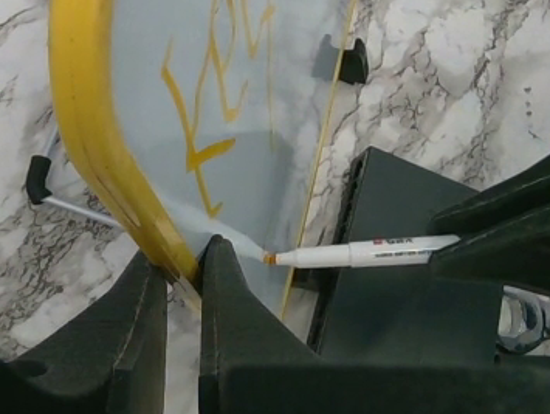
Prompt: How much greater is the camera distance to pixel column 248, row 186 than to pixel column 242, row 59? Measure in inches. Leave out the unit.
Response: 1.4

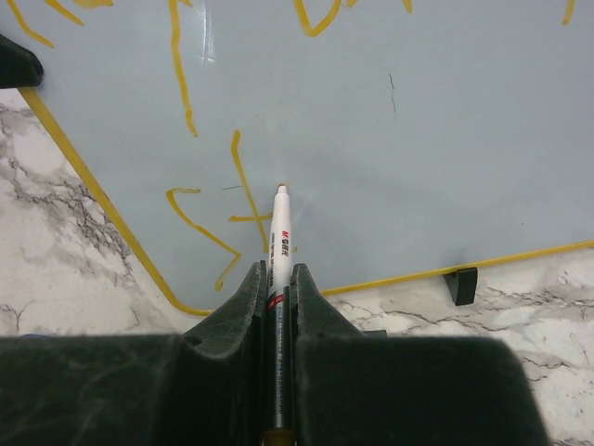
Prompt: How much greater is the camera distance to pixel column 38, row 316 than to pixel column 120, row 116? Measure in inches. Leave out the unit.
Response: 5.5

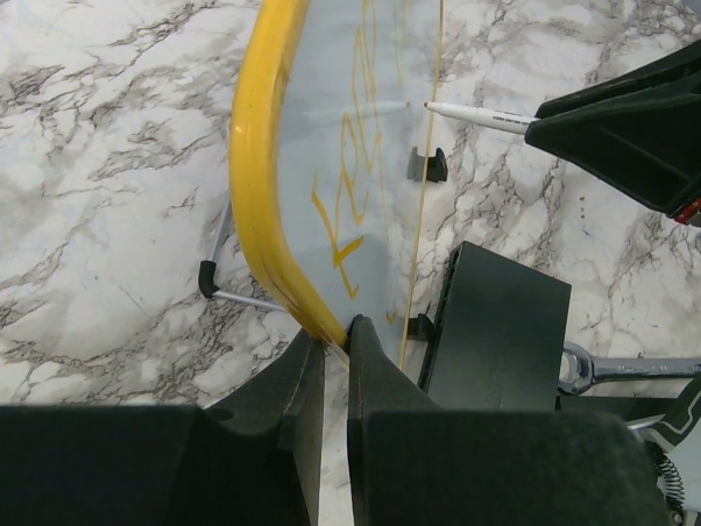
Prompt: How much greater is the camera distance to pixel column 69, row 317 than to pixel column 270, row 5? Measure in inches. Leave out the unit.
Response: 8.8

